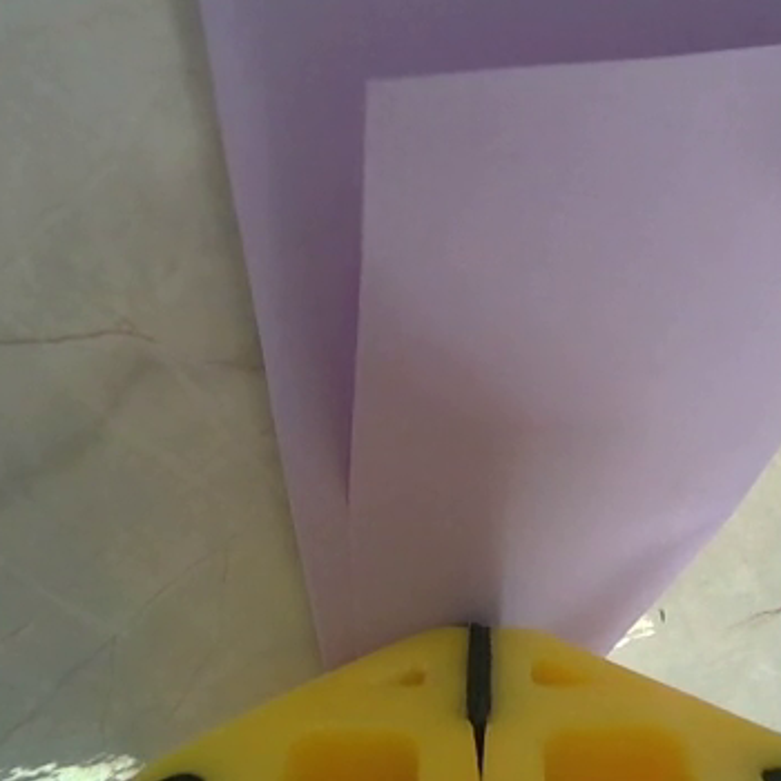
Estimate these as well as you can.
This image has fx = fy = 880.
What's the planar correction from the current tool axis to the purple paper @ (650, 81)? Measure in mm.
The in-plane displacement from the gripper axis to the purple paper @ (650, 81) amounts to 14 mm right and 60 mm up.
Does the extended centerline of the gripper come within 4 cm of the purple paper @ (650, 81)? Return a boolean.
false
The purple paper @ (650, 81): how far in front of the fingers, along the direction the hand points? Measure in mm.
Projected onto the approach axis, the distance from the fingertips to the purple paper @ (650, 81) comes to 9 mm.
